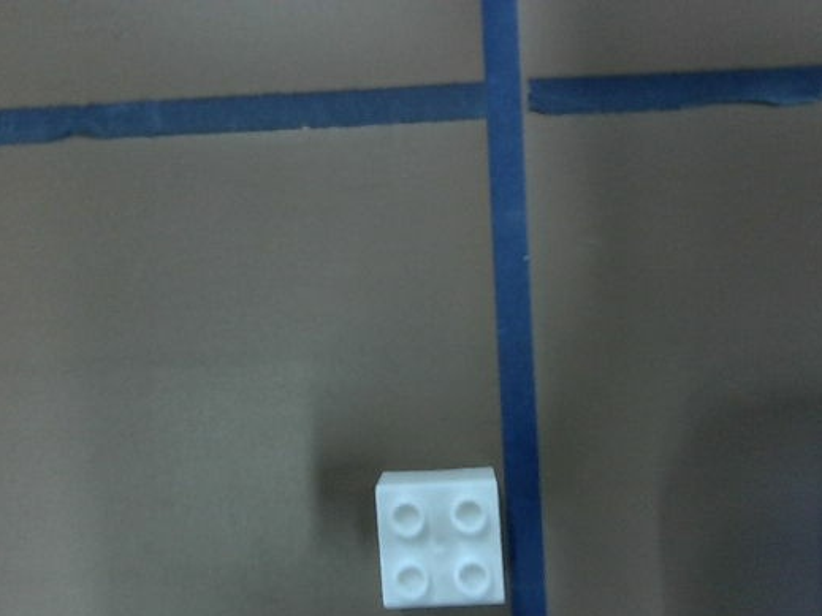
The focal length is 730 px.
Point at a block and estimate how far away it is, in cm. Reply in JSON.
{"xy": [441, 523], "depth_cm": 16.7}
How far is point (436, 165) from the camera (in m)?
0.176
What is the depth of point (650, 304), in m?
0.177
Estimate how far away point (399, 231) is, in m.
0.177
